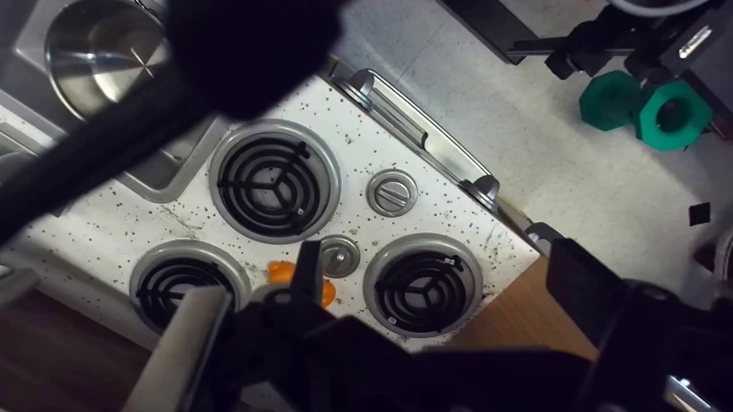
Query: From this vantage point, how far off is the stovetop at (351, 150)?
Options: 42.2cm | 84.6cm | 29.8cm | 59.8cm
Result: 42.2cm
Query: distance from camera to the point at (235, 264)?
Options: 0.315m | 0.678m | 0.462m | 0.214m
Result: 0.462m
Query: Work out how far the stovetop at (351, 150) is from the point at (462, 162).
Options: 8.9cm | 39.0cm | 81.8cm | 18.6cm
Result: 18.6cm
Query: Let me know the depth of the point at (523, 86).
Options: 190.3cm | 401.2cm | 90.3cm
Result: 90.3cm
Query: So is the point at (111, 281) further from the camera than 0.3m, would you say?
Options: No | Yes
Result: Yes
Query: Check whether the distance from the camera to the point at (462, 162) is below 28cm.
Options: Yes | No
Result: No
